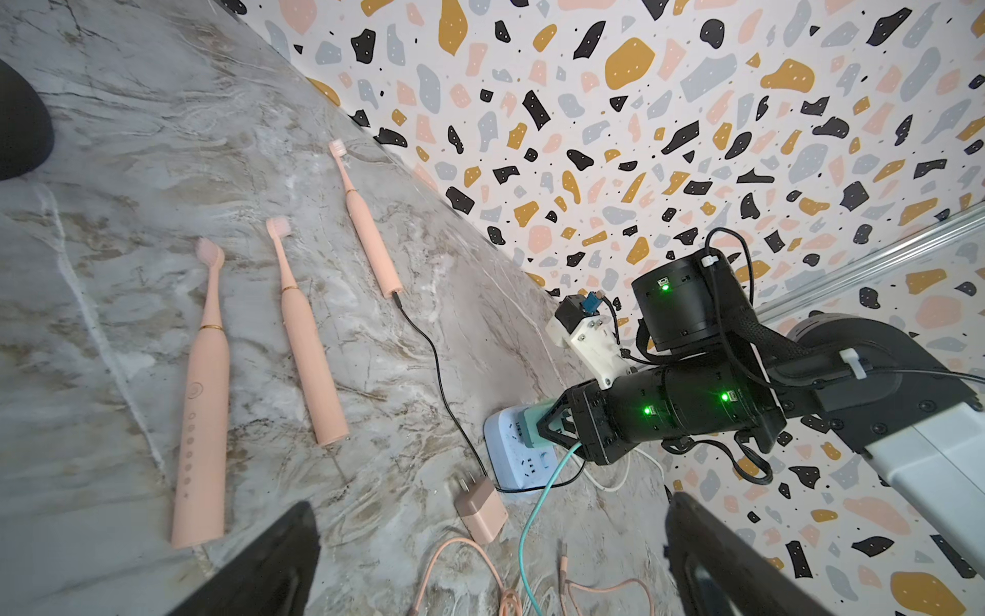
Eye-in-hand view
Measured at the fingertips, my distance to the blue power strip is 336 mm.
